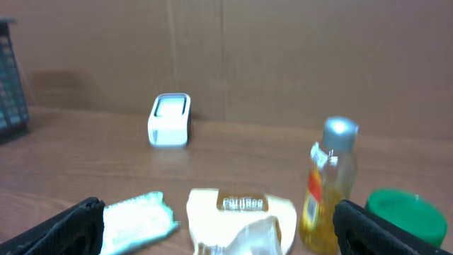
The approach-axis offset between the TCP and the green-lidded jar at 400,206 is 108 mm.
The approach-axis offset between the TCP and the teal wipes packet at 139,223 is 147 mm.
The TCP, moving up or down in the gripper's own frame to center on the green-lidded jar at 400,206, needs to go 101 mm down.
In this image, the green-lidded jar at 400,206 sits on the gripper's right.
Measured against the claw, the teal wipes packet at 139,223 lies left.
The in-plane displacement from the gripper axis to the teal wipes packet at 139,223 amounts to 113 mm to the left and 169 mm down.
